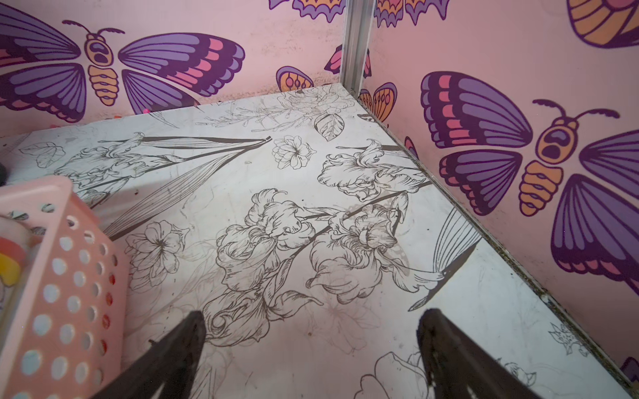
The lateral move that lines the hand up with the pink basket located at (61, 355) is 12.3 cm left.
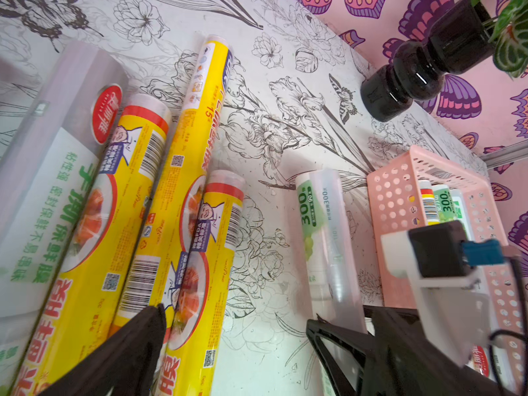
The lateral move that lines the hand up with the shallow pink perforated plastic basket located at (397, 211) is 18.3 cm right.
